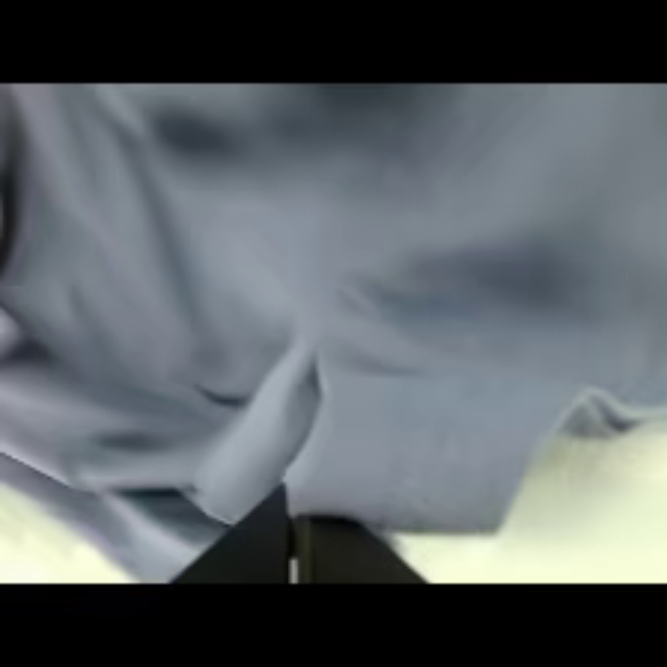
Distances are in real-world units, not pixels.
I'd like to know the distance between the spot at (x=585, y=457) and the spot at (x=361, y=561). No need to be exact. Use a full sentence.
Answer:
The real-world distance between the spot at (x=585, y=457) and the spot at (x=361, y=561) is approximately 0.15 m.
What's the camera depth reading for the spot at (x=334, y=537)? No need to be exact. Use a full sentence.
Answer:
The z-distance from the camera to the spot at (x=334, y=537) is 0.15 m.
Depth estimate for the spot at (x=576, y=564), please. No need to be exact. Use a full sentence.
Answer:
In this image, the depth of the spot at (x=576, y=564) is roughly 0.27 m.
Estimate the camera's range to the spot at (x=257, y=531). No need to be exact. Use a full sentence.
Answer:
The depth of the spot at (x=257, y=531) is 0.16 m.
